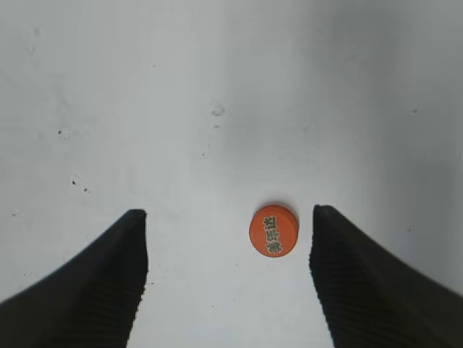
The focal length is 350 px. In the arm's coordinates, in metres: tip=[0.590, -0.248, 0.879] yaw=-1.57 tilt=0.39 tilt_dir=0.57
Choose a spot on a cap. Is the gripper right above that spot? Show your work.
Cap: at (273, 230)
Spot straight below the gripper: (260, 187)
Error right in the picture ~ 0.009 m
Error up in the picture ~ -0.023 m
Picture right, in the arm's axes = (cos(yaw), sin(yaw)) = (cos(-1.57), sin(-1.57)) = (0.001, -1.000)
Picture up, in the arm's axes = (-sin(yaw), cos(yaw)) = (1.000, 0.001)
Move = error right * picture right + error up * picture up = 0.009 * (0.001, -1.000) + (-0.023) * (1.000, 0.001) = (-0.023, -0.009) m
Target = tip + move = (0.590, -0.248) + (-0.023, -0.009) = (0.567, -0.257) m
Length of the move = sqrt((-0.023)**2 + (-0.009)**2) = 0.025 m
Lined up (within 0.02 m)? 0.025 >= 0.02, so no
